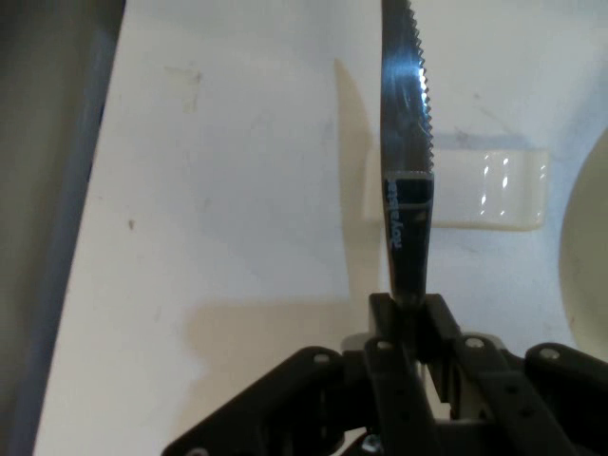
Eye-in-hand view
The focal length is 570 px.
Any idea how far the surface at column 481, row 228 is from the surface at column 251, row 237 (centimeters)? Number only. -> 10.5
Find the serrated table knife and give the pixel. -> column 408, row 142
